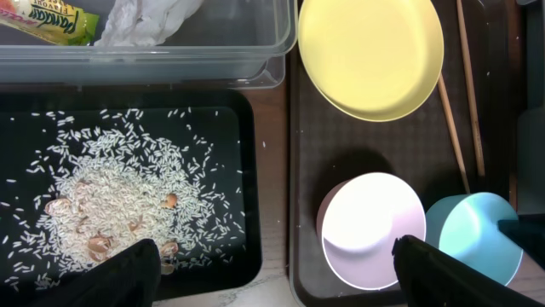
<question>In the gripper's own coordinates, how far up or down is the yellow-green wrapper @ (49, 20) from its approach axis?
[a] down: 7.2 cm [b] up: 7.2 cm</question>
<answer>[b]</answer>
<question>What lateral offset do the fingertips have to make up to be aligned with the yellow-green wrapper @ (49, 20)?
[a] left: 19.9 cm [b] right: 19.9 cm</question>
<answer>[a]</answer>
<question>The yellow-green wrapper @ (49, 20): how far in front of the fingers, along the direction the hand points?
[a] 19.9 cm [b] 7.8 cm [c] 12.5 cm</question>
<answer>[a]</answer>
